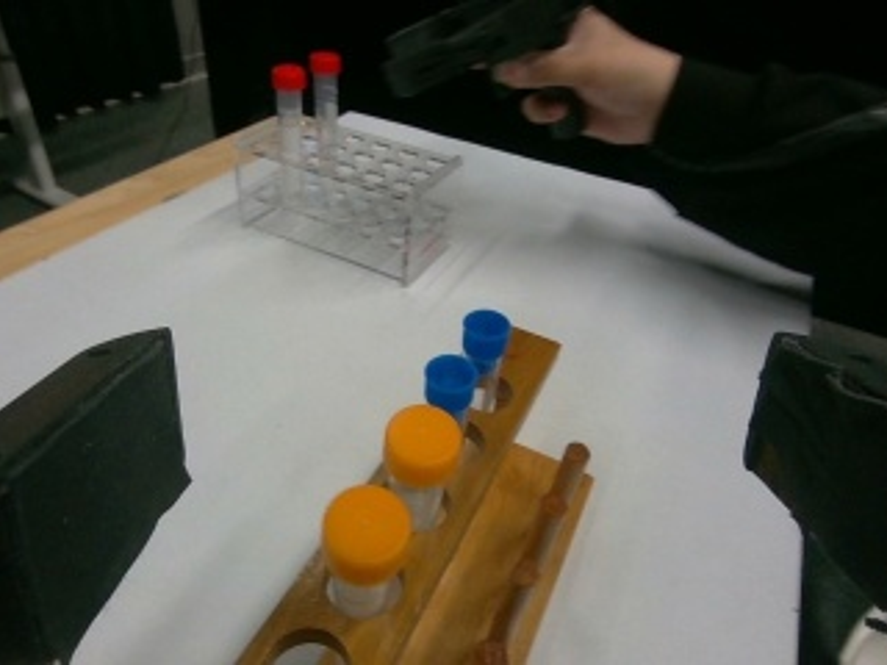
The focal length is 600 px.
1. Compared to the red cap @ (286,73), is the orange-capped tube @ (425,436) more to the left or to the right in this photo? Answer in JSON.
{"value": "right"}
2. In screen terms, is the orange-capped tube up or down from the red cap @ (286,73)? Answer in JSON.
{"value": "down"}
3. Compared with the blue cap @ (450,372), is the red cap @ (286,73) farther from the camera or closer to it? Answer in JSON.
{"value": "farther"}
